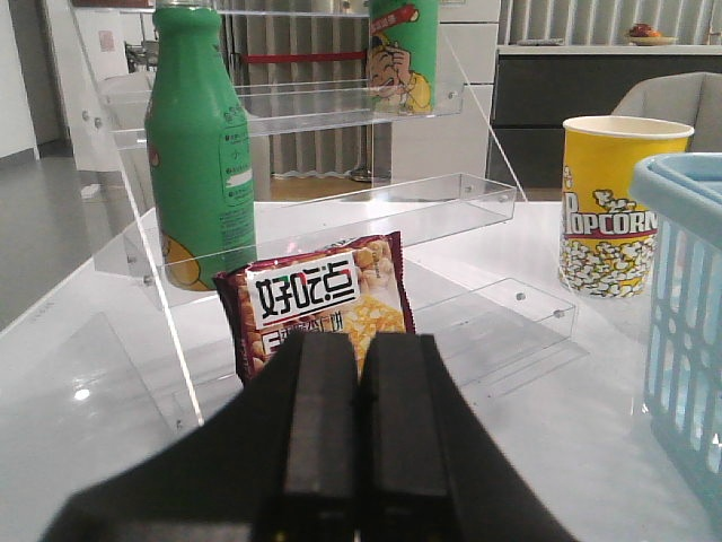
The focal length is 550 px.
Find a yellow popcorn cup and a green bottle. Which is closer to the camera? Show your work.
Yellow popcorn cup: pixel (615, 203), depth ~ 54.6 cm
Green bottle: pixel (200, 147), depth ~ 34.5 cm
Comparison: 34.5 < 54.6
Answer: green bottle
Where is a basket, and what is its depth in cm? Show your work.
Location: (683, 294)
Edge pixels: (675, 154), (675, 464)
Apparent span = 464 - 154 = 310 px
Real span ~ 20.3 cm
Distance = focal length * real span / apparent span = 550 * 20.3 / 310 = 36.0 cm
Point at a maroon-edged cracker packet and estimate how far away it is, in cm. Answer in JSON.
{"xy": [323, 306], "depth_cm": 36.9}
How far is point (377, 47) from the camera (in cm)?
52.0
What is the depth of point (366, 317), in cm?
39.0
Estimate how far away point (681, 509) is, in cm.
32.9
